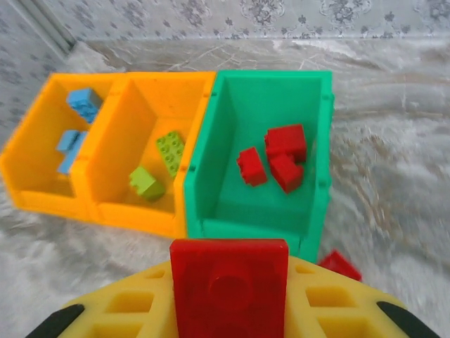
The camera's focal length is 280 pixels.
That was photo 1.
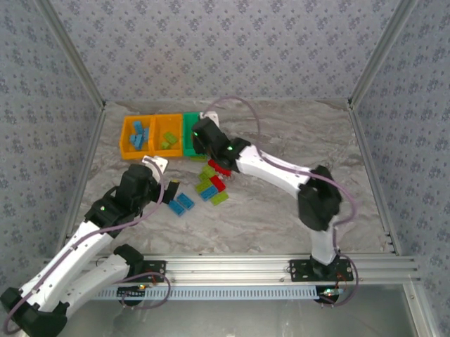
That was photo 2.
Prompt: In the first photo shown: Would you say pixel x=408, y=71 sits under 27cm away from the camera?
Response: no

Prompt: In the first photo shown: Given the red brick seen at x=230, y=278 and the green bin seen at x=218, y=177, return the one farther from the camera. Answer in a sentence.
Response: Of the red brick seen at x=230, y=278 and the green bin seen at x=218, y=177, the more remote from the camera is the green bin.

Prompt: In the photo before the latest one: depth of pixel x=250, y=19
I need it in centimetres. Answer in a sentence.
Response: The distance between the lens and pixel x=250, y=19 is 42.9cm.

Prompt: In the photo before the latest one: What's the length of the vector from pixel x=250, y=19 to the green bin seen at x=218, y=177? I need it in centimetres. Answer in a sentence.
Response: The segment joining pixel x=250, y=19 and the green bin seen at x=218, y=177 has a length of 27.7cm.

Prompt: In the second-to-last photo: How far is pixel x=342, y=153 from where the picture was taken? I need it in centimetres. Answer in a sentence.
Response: Pixel x=342, y=153 lies at roughly 31.1cm from the camera.

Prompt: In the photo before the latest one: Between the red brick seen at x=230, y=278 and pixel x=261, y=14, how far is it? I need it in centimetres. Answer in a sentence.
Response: The distance separating pixel x=261, y=14 and the red brick seen at x=230, y=278 is roughly 44.4cm.

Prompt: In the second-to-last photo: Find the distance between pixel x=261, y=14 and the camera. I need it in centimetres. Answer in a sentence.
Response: Pixel x=261, y=14 is at a depth of 41.7cm.

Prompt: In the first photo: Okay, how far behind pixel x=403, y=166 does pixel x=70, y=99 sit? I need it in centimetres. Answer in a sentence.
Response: With pixel x=403, y=166 set to zero depth, pixel x=70, y=99 sits at 7.0cm.

